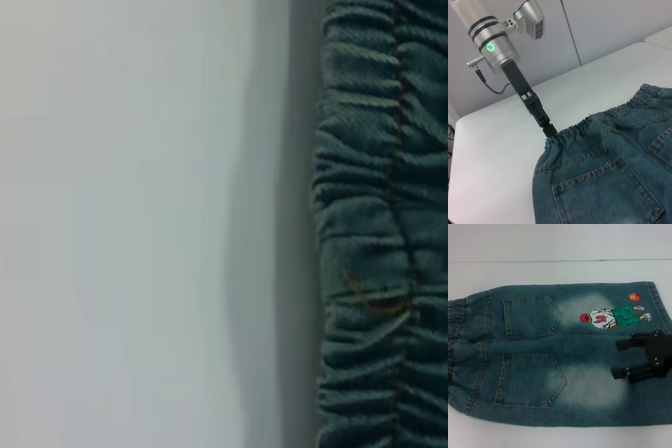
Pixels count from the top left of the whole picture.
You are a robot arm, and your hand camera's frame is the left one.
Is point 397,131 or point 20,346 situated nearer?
point 20,346

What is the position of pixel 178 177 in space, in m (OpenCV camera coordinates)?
(-0.010, -0.010, 0.197)

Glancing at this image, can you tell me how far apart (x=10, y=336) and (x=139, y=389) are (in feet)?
0.092

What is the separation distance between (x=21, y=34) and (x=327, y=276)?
82 millimetres

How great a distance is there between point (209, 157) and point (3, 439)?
0.241 feet

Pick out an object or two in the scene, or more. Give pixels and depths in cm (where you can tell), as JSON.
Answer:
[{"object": "waist", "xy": [399, 269], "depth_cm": 20.1}, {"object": "gathered band", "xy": [407, 314]}]

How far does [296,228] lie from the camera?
20.8 centimetres

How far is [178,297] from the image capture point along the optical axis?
0.192m

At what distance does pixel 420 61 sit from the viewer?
0.720 ft

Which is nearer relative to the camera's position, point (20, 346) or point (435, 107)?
point (20, 346)

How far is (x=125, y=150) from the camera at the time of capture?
0.192 m

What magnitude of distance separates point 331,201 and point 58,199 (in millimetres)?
62

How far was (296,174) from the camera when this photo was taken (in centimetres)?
21.1

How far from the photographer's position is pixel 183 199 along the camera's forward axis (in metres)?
0.196

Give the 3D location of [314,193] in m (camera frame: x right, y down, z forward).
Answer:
(0.021, -0.007, 0.209)

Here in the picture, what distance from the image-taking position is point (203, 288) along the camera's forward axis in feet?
0.639

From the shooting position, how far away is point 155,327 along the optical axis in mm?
188
